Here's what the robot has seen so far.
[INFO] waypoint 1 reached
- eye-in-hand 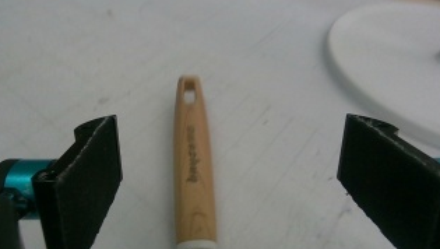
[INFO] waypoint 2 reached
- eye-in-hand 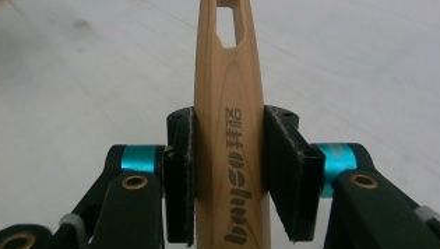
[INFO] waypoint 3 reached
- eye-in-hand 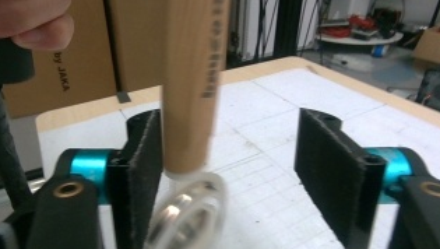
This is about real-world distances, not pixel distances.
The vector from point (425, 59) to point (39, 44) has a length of 2.883 metres.
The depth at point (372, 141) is 0.419 metres.
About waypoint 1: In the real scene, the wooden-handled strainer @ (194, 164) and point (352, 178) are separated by 0.095 metres, point to point.
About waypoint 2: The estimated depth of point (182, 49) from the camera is 0.299 metres.
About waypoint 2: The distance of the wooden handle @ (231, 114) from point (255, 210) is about 0.029 metres.
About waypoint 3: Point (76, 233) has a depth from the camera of 0.055 metres.
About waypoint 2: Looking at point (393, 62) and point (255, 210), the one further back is point (393, 62).
